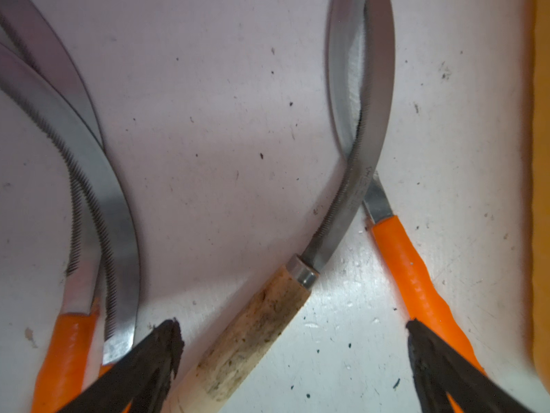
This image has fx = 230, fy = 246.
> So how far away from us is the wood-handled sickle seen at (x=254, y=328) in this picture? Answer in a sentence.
The estimated depth of the wood-handled sickle seen at (x=254, y=328) from the camera is 111 mm.
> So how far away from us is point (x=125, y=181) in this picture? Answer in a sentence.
The estimated depth of point (x=125, y=181) from the camera is 115 mm.
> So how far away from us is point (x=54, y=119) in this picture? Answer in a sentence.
The estimated depth of point (x=54, y=119) from the camera is 105 mm.
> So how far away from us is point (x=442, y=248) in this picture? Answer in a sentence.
The estimated depth of point (x=442, y=248) from the camera is 131 mm.
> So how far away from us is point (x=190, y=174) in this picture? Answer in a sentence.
The estimated depth of point (x=190, y=174) from the camera is 116 mm.
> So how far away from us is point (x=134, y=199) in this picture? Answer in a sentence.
The estimated depth of point (x=134, y=199) from the camera is 116 mm.
